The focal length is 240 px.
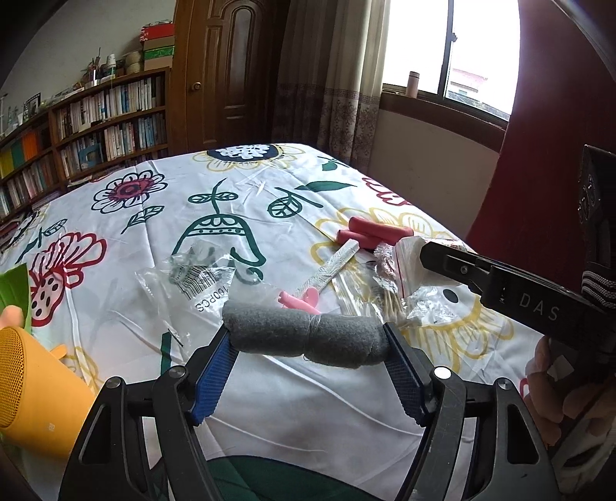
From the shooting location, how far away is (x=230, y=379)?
0.14 m

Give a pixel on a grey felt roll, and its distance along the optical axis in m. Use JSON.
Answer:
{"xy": [304, 333], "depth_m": 0.101}

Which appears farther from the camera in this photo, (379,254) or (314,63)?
(314,63)

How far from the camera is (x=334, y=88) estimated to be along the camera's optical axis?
1.15m

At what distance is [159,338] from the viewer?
0.15 metres

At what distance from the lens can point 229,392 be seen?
0.13 meters

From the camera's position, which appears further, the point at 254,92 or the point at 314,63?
the point at 254,92

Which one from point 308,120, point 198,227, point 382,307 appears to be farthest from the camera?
point 308,120

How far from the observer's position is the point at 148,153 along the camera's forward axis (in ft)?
3.73

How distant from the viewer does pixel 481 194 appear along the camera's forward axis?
0.83 metres

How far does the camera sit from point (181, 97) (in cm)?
113.8

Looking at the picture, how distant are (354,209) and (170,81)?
1.61 m

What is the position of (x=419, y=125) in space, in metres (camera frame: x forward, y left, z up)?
(0.970, -0.568, 0.694)

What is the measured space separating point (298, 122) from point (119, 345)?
5.424ft

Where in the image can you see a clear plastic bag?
(196, 285)

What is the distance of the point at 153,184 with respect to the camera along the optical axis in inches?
12.69

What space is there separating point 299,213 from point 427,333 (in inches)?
7.98

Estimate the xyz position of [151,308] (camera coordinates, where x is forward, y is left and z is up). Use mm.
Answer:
(162, 131, -40)

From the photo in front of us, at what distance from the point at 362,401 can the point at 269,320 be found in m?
0.09
